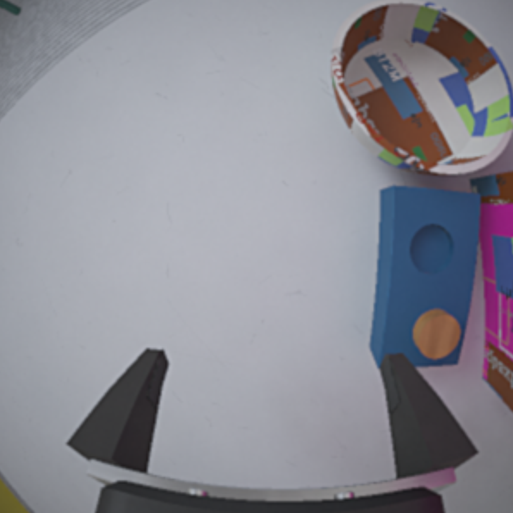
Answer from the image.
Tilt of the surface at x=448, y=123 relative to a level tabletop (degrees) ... 0
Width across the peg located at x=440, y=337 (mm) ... 22
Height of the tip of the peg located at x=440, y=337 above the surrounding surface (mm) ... 9
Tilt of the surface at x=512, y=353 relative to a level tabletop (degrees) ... 90
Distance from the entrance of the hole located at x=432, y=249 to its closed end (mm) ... 5
